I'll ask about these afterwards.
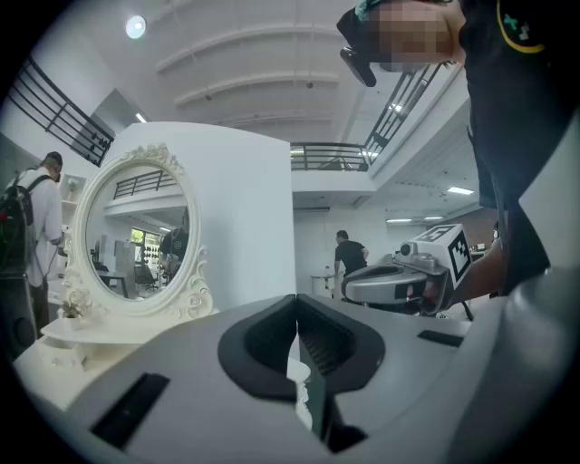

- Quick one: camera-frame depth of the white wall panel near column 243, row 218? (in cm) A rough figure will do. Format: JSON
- {"answer_cm": 88}
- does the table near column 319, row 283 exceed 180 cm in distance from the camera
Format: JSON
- {"answer": true}
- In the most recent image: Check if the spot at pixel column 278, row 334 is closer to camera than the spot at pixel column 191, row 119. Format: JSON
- {"answer": true}
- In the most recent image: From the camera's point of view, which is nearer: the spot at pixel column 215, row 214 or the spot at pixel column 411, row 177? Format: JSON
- {"answer": "spot at pixel column 215, row 214"}
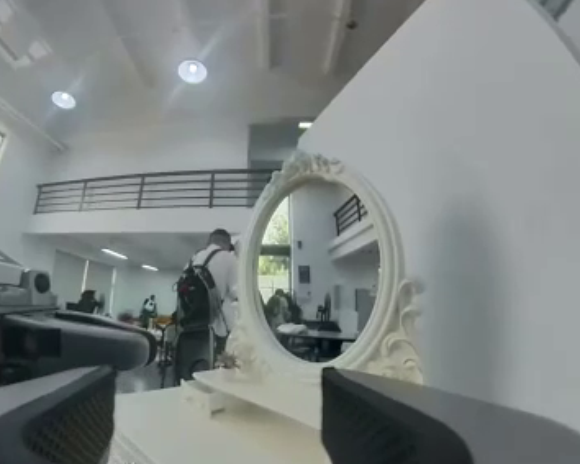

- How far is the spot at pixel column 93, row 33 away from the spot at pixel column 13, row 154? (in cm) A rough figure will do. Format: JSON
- {"answer_cm": 300}
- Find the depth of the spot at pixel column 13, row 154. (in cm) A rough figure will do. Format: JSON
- {"answer_cm": 293}
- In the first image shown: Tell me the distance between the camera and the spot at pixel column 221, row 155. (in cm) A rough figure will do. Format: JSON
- {"answer_cm": 97}
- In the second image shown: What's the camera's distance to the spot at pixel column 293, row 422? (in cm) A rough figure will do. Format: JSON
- {"answer_cm": 64}
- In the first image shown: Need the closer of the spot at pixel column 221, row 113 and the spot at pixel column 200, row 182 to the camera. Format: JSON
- {"answer": "spot at pixel column 200, row 182"}
